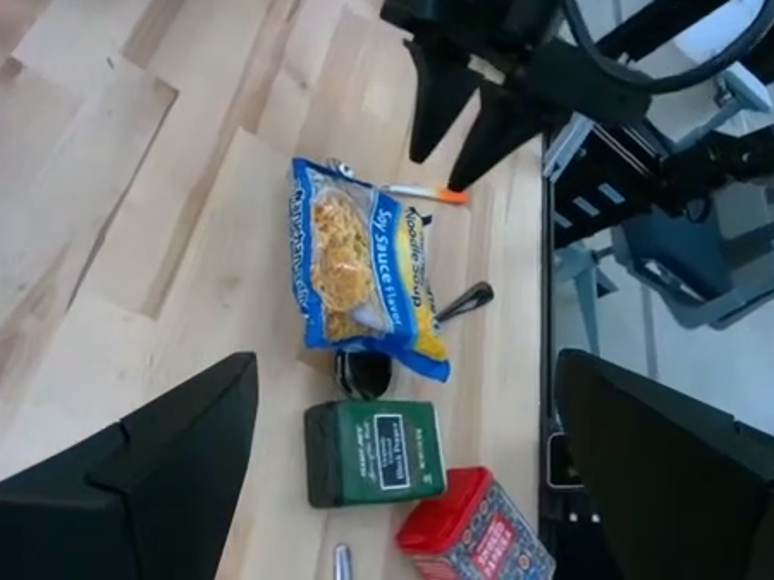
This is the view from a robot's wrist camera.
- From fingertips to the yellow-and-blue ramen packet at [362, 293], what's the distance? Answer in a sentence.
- The gap from the gripper tips to the yellow-and-blue ramen packet at [362, 293] is around 229 millimetres.
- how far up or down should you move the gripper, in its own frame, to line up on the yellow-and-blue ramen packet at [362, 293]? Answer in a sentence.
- The up/down offset of the yellow-and-blue ramen packet at [362, 293] from the tool axis, in the gripper's frame, is 70 millimetres down.
